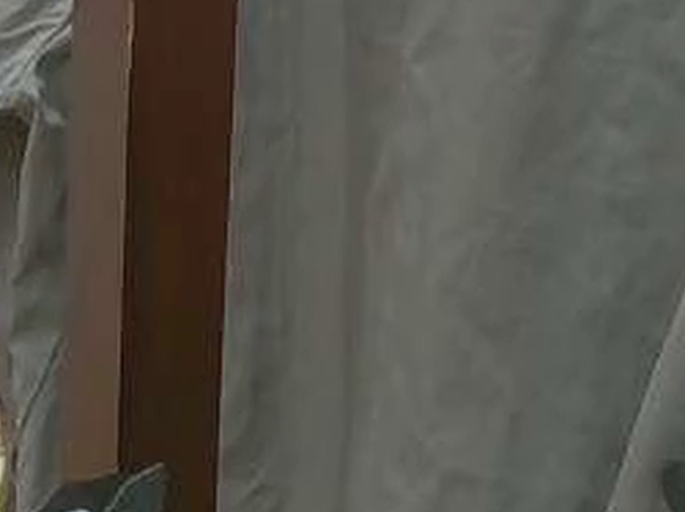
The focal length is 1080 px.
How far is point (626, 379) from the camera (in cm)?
25.7
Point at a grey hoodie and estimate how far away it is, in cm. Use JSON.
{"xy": [631, 58], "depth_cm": 25.5}
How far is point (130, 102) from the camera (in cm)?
30.2
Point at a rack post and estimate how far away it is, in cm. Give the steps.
Location: (157, 31)
Edge pixels: (77, 57), (233, 63)
Size in the image = √((233 − 77)² + (63 − 57)²) = 156 px
True size ≈ 4.5 cm
Depth = focal length × true size / size in the image = 1080 × 4.5 / 156 = 31.2 cm
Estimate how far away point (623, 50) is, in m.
0.256
